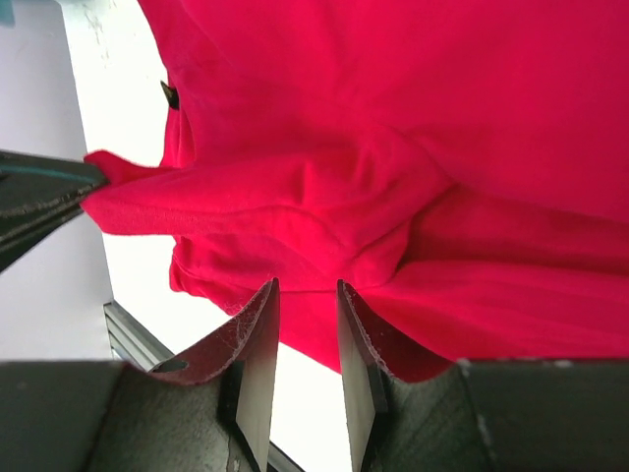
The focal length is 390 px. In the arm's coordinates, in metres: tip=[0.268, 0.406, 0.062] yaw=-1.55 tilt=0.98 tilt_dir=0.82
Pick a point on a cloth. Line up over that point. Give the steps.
Cloth: at (425, 152)
Spot straight below the gripper: (360, 271)
Gap right in the picture ≈ 0.026 m
Gap up in the picture ≈ 0.051 m
Picture right, in the arm's axes = (cos(yaw), sin(yaw)) = (cos(-1.55), sin(-1.55)) = (0.021, -1.000)
Picture up, in the arm's axes = (-sin(yaw), cos(yaw)) = (1.000, 0.021)
Move = gap right * picture right + gap up * picture up = 0.026 * (0.021, -1.000) + 0.051 * (1.000, 0.021) = (0.052, -0.025) m
Target = tip + move = (0.268, 0.406) + (0.052, -0.025) = (0.320, 0.381) m
Length of the move = sqrt(0.052^2 + (-0.025)^2) = 0.058 m
Lined up to begin with (within 0.02 m)? 0.058 >= 0.02, so no
